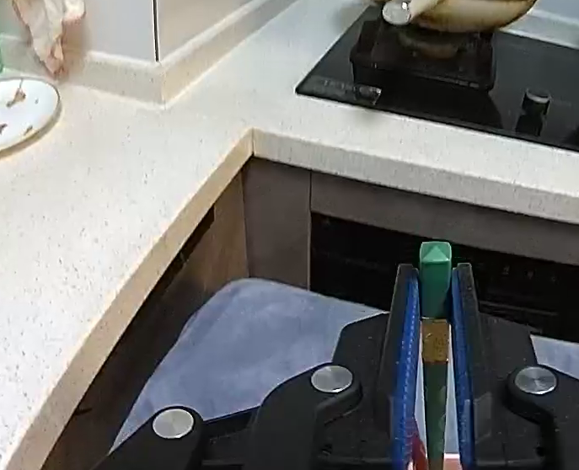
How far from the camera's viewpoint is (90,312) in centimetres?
42.1

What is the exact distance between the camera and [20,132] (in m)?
0.601

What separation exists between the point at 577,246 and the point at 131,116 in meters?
0.605

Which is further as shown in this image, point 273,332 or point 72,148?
point 72,148

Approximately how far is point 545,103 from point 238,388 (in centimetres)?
53.9

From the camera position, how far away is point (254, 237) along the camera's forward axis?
0.787 m

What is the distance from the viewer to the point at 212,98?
690 millimetres

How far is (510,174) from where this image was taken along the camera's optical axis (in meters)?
0.571

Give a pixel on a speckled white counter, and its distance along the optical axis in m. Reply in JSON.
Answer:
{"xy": [96, 204], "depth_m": 0.523}

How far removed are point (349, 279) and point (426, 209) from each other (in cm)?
19.1

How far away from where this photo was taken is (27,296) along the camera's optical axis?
0.427m

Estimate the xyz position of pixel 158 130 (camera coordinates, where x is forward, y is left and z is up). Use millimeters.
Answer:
(629, 168, 123)

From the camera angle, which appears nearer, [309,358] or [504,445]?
[504,445]

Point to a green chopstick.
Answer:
(435,271)

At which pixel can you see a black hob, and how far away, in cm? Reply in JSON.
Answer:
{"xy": [543, 103], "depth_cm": 62.8}

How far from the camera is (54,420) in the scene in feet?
1.198

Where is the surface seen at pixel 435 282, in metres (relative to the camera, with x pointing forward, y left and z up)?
(0.110, -0.031, -0.011)

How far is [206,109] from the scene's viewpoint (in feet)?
2.196

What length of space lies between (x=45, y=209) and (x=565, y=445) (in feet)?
1.789

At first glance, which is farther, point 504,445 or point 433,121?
point 433,121
